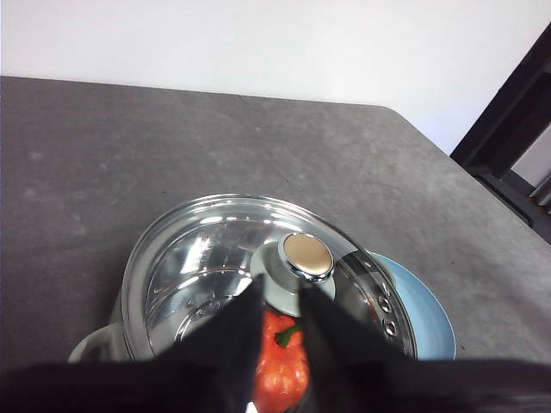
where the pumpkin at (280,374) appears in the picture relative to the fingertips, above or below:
below
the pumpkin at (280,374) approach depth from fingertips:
10.9 centimeters
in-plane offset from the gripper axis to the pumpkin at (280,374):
left: 0.1 centimeters, down: 14.2 centimeters
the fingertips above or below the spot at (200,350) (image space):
above
